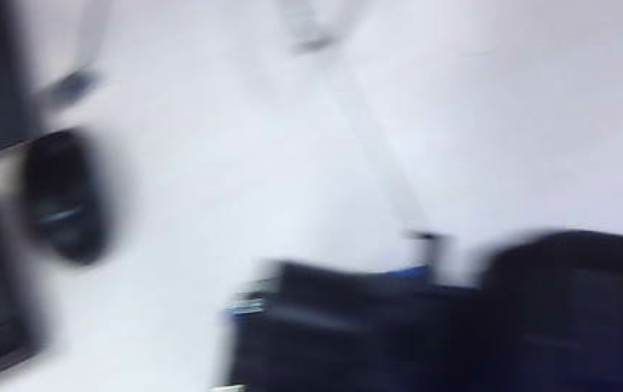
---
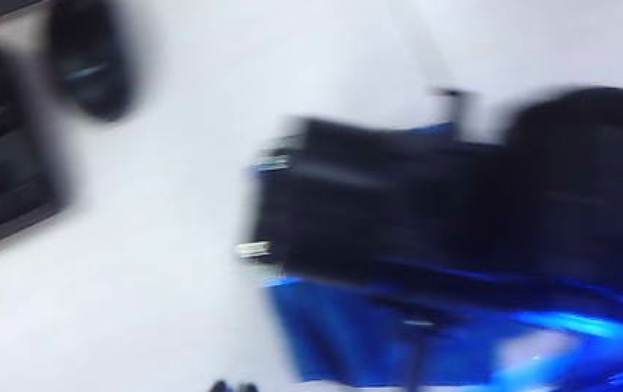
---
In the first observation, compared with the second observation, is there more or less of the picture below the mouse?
less
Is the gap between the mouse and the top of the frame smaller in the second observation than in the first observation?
yes
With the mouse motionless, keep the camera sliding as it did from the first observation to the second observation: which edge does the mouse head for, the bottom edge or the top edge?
the top edge
